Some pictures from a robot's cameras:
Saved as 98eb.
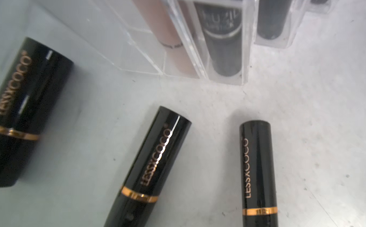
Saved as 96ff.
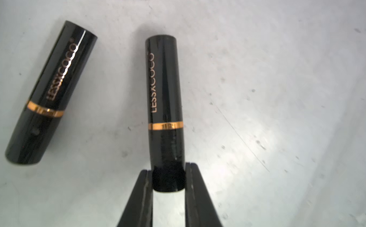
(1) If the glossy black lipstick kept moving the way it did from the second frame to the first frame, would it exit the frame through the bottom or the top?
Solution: the bottom
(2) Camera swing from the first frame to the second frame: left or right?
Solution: right
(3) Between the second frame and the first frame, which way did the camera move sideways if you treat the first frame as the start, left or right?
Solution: right
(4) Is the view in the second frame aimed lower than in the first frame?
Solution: yes
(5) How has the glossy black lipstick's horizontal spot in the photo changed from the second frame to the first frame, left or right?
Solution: right
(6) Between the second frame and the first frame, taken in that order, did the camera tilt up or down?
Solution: up
